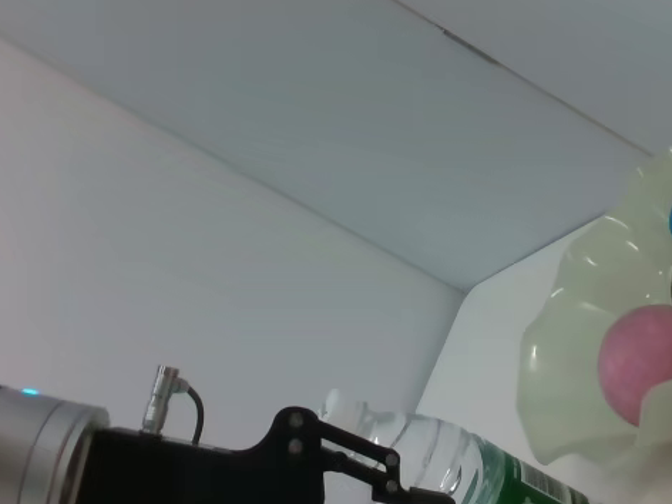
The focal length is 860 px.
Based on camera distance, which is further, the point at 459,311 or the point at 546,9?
the point at 459,311

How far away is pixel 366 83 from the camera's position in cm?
71.8

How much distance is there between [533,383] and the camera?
55.5 cm

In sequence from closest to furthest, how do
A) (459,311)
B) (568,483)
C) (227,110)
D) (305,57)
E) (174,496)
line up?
1. (174,496)
2. (568,483)
3. (305,57)
4. (227,110)
5. (459,311)

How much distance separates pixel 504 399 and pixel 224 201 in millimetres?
398

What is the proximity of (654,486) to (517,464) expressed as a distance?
7.7 centimetres

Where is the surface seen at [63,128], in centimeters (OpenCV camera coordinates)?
(-29.2, -13.2, 93.1)

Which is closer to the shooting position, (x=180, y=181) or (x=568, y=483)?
(x=568, y=483)

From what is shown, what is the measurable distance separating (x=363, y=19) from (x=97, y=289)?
1.391 feet

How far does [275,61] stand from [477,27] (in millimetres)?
212

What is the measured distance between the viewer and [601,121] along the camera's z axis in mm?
630

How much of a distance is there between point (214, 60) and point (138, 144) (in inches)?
7.74

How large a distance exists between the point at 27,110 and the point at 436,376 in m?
0.521

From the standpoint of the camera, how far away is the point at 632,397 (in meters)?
0.448

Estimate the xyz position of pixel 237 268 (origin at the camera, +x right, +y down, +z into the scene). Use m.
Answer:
(-0.108, 0.018, 0.944)

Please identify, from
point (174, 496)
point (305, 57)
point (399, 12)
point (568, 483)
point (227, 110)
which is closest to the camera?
point (174, 496)

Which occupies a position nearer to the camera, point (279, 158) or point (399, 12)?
point (399, 12)

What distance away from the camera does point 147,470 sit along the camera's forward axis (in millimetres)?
306

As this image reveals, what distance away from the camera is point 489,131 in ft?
2.305

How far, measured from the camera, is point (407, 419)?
18.32 inches

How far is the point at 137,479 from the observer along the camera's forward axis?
12.03 inches

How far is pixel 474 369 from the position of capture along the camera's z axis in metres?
0.831

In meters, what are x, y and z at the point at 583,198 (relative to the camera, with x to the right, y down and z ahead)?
(0.209, -0.045, 0.729)
